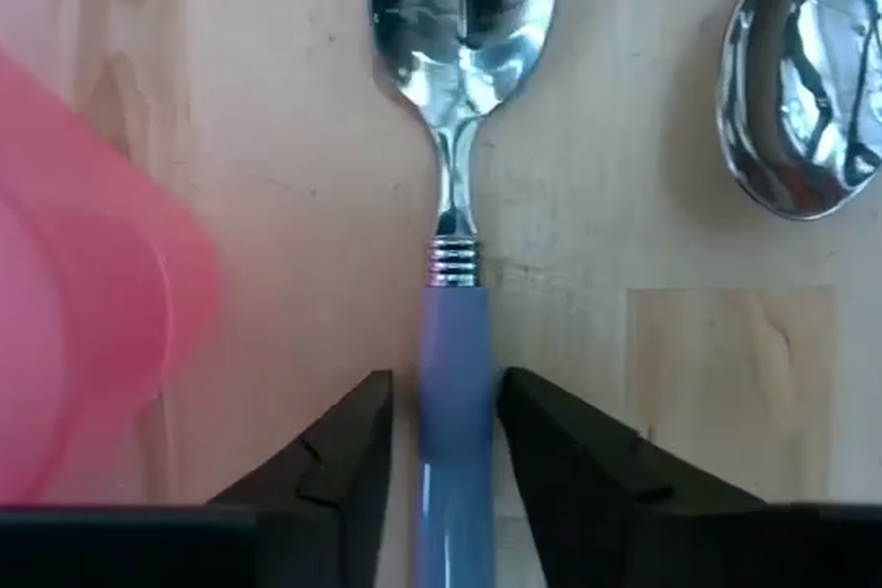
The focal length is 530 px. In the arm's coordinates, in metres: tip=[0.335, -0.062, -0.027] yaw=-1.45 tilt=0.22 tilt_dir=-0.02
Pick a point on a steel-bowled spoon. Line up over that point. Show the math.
Steel-bowled spoon: at (458, 46)
Where the gripper would land: (451, 390)
Gap right in the image ~ 0.000 m
Gap up in the image ~ 0.063 m
Image right, in the arm's axes = (cos(yaw), sin(yaw)) = (cos(-1.45), sin(-1.45)) = (0.121, -0.993)
Image up, in the arm's axes = (-sin(yaw), cos(yaw)) = (0.993, 0.121)
Move = gap right * image right + gap up * image up = 0.000 * (0.121, -0.993) + 0.063 * (0.993, 0.121) = (0.063, 0.008) m
Goal = tip + move = (0.335, -0.062) + (0.063, 0.008) = (0.398, -0.054) m
Distance to move = sqrt(0.063**2 + 0.008**2) = 0.064 m
Already lined up (within 0.02 m)? 0.064 >= 0.02, so no
